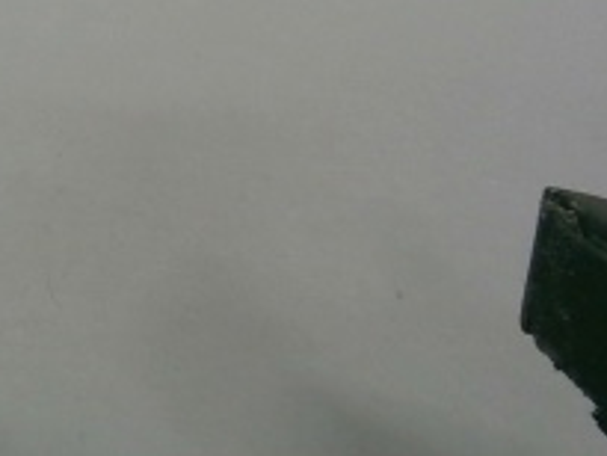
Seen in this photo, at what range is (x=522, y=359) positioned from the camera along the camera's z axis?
0.151 metres

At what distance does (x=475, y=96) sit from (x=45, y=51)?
0.127 metres

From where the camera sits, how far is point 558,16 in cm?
21.5

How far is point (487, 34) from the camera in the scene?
20.7cm

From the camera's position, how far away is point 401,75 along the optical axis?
7.61 inches

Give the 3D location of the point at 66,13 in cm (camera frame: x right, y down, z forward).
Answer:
(-7.6, -6.9, 19.4)

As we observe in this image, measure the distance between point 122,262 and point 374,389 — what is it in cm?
6.3

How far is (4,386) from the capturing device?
13.1 centimetres

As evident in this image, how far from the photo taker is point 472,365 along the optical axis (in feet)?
0.489

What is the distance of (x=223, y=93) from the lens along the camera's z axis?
182 mm

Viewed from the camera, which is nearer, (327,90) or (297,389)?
(297,389)

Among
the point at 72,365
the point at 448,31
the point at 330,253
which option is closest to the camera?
the point at 72,365

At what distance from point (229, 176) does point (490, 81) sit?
83 mm

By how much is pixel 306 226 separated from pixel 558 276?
77 millimetres

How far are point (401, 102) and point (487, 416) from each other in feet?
0.284

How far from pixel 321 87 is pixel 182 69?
41 mm

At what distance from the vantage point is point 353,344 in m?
0.147

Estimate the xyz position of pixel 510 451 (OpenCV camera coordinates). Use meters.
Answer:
(0.040, 0.044, 0.141)

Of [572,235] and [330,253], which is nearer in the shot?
[572,235]

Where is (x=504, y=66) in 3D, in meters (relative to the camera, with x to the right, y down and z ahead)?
(0.058, -0.048, 0.200)

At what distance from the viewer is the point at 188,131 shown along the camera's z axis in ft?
0.568

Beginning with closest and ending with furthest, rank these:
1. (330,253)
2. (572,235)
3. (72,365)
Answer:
1. (572,235)
2. (72,365)
3. (330,253)

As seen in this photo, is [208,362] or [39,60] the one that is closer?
[208,362]
